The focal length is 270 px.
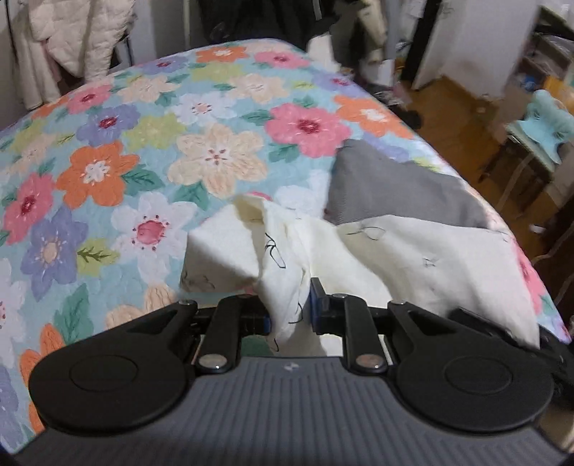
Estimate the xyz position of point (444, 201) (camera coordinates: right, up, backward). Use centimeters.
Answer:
(23.8, 3.4, -36.5)

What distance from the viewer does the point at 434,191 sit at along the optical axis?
378mm

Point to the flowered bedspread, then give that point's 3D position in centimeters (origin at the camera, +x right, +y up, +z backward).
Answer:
(144, 143), at (-26.9, 14.7, -42.7)

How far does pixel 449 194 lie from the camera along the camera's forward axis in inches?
14.66

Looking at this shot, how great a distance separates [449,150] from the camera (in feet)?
5.551

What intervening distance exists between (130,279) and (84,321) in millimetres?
90

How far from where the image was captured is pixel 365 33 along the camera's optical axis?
126.2cm

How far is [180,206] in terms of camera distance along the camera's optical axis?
36.3 centimetres

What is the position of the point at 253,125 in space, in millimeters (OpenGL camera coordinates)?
(-68, 186, -484)

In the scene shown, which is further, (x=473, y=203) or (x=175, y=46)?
(x=175, y=46)

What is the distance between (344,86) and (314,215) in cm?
42.9

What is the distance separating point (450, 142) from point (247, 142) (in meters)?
1.926

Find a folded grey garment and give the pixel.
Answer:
(398, 186)

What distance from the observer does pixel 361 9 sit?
42.13 inches

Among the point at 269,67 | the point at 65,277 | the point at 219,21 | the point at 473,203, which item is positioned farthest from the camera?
the point at 219,21

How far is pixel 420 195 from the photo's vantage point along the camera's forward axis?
37.3 cm

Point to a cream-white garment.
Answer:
(413, 258)

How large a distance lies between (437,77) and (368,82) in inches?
62.83

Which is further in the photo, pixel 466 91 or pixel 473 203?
pixel 466 91

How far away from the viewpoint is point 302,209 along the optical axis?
1.270 ft
